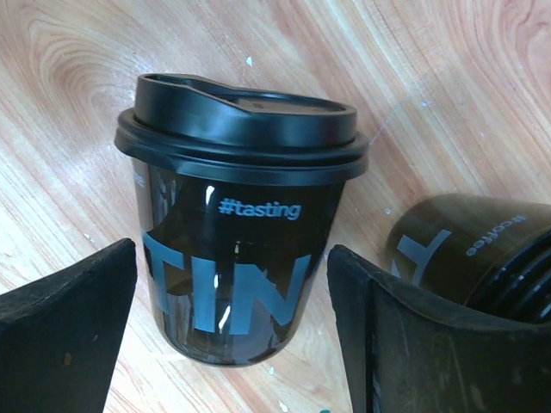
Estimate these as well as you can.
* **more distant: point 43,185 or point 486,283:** point 43,185
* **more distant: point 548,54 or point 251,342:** point 548,54
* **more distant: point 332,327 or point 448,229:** point 332,327
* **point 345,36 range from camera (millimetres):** 178
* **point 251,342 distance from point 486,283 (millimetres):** 78
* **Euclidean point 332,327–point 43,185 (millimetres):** 172
